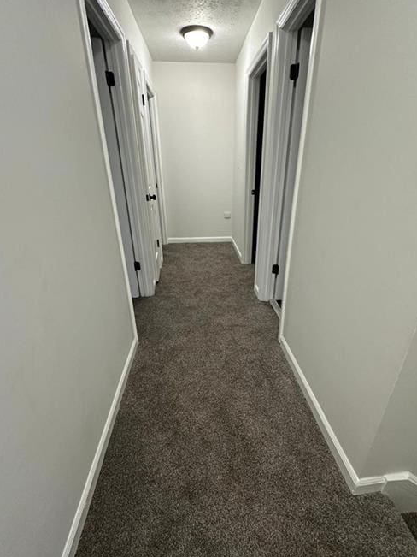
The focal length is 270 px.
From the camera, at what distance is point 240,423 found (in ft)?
4.76

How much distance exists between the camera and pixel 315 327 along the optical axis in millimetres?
1451

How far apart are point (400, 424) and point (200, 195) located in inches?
154

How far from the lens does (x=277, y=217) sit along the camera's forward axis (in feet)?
7.78

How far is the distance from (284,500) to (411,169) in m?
1.31

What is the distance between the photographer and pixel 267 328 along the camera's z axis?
226 centimetres

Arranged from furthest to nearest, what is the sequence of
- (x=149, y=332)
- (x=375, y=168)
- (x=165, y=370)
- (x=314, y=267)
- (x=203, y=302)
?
(x=203, y=302)
(x=149, y=332)
(x=165, y=370)
(x=314, y=267)
(x=375, y=168)

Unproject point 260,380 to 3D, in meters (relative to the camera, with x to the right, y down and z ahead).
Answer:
(0.34, 0.66, 1.74)

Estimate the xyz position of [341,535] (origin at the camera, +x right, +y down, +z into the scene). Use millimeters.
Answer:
(501, 965, 983)

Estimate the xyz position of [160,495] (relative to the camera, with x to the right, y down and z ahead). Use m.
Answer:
(-0.20, 0.92, 1.14)

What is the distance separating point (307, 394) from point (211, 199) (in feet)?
11.2

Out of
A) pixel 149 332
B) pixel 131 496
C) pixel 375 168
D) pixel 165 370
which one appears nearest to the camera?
pixel 375 168

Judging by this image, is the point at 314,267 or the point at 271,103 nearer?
the point at 314,267

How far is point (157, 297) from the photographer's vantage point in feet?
9.31

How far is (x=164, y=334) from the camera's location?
2.23m

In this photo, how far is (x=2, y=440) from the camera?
669mm

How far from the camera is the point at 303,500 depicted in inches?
43.2

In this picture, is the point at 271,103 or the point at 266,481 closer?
the point at 266,481

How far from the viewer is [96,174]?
55.3 inches

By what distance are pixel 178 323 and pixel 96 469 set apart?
4.12 feet

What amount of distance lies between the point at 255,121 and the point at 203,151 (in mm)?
1262

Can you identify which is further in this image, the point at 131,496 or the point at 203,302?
the point at 203,302

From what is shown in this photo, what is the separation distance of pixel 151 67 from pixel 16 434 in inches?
168
